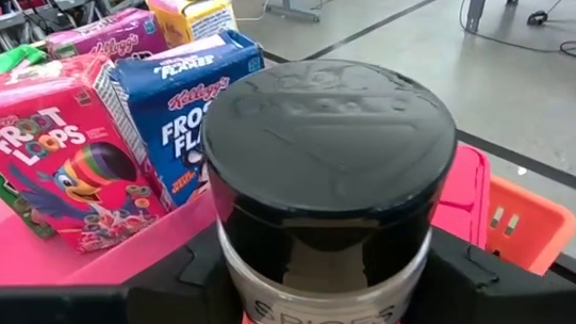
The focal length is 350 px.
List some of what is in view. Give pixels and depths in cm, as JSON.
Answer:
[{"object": "black-lidded spice jar", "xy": [329, 188], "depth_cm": 5.5}, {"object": "purple box", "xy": [112, 35], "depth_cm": 22.9}]

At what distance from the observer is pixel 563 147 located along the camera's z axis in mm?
1374

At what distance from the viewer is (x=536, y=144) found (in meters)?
1.41

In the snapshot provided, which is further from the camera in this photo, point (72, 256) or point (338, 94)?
point (72, 256)

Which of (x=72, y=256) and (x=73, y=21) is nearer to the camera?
(x=72, y=256)

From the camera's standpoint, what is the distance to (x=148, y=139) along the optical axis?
166mm

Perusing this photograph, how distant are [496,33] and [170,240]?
101.71 inches

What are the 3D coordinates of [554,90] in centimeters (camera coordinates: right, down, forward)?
(127.2, -34.4, 167.1)

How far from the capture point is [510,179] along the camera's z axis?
1.29 m

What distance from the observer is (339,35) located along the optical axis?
2.49m

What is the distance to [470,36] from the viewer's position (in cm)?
220.3

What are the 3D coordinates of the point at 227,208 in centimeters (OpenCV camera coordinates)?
(-1.1, 0.8, 6.1)

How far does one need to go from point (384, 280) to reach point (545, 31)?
8.843ft

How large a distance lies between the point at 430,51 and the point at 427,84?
0.40m

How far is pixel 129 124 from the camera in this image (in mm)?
196

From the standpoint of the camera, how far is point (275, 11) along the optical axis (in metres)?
3.05

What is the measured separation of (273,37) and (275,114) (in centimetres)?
273.8

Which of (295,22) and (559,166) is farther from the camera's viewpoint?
(295,22)
